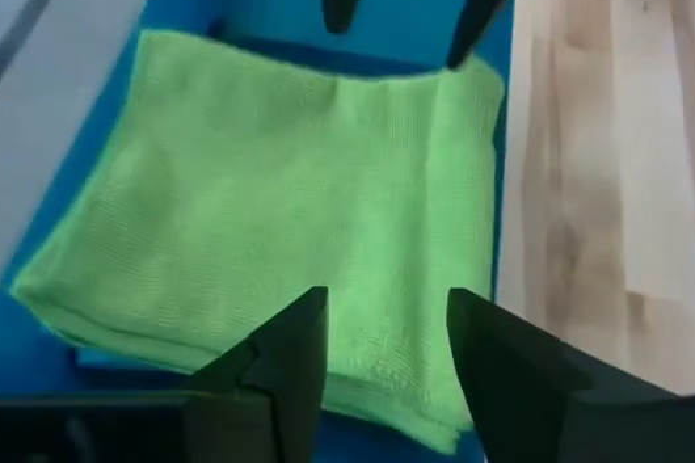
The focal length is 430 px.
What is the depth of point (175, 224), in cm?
18.2
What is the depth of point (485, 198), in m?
0.17
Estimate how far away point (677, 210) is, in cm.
24.7
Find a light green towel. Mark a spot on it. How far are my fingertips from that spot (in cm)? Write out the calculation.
Where the fingertips would meet: at (390, 305), depth ≈ 11.0 cm
Light green towel: at (290, 179), depth ≈ 19.7 cm
Forward = object depth - fingertip depth = 19.7 - 11.0 = 8.7 cm
Right of the fingertips ≈ -3.8 cm
Down from the fingertips ≈ -4.3 cm
Straight-line distance = sqrt(forward^2 + right^2 + down^2) = sqrt(8.7^2 + (-3.8)^2 + (-4.3)^2) = 10.4 cm
